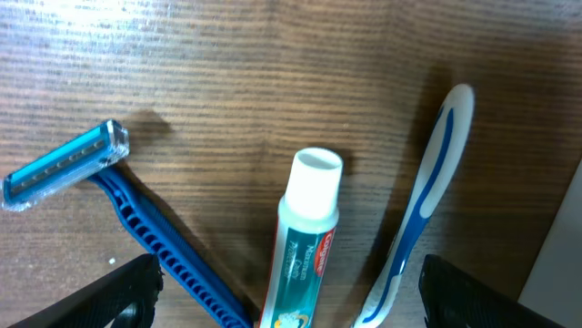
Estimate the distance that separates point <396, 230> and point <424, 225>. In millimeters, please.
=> My estimate is 17 millimeters.
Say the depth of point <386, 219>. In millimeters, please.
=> Roughly 127 millimeters.
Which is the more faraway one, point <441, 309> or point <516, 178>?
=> Point <516, 178> is the more distant one.
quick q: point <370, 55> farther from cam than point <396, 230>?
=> No
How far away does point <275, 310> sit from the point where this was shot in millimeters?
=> Looks like 122 millimeters.
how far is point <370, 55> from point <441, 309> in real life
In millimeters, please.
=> 79 millimeters
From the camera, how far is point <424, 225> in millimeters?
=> It's roughly 116 millimeters from the lens.
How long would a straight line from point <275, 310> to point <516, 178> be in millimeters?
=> Best guess: 115 millimeters.
